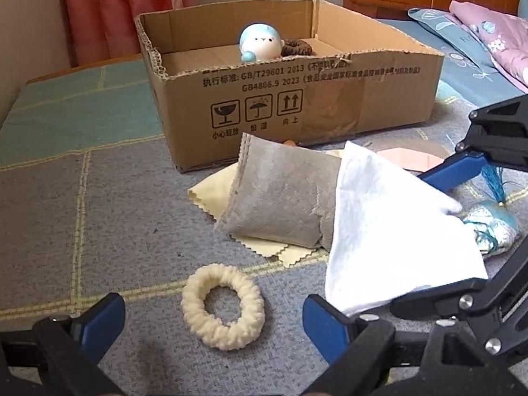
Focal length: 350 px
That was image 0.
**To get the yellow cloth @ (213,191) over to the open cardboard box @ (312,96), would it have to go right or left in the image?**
Right

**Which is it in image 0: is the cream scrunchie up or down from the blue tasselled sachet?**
Down

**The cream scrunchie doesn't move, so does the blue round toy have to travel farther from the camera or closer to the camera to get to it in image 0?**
Closer

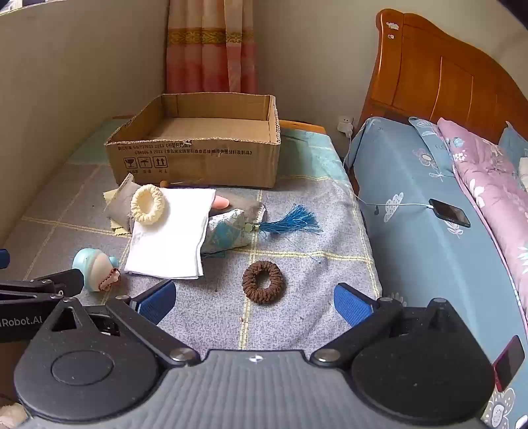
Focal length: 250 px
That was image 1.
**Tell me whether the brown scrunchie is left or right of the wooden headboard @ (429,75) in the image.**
Left

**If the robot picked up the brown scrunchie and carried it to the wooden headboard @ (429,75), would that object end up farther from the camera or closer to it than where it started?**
Farther

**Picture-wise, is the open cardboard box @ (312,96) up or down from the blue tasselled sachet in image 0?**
Up

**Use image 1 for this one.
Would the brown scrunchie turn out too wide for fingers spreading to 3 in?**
No

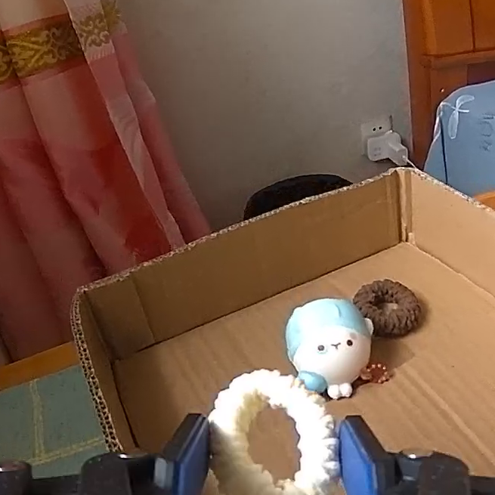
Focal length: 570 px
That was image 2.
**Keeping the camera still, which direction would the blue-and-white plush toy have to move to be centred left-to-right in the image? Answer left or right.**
Left

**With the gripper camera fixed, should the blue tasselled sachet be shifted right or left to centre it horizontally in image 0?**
Left

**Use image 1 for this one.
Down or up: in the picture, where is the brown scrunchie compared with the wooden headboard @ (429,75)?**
Down

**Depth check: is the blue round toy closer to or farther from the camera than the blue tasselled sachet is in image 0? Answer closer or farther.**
Farther

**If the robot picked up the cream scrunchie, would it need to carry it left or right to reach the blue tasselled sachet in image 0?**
Right

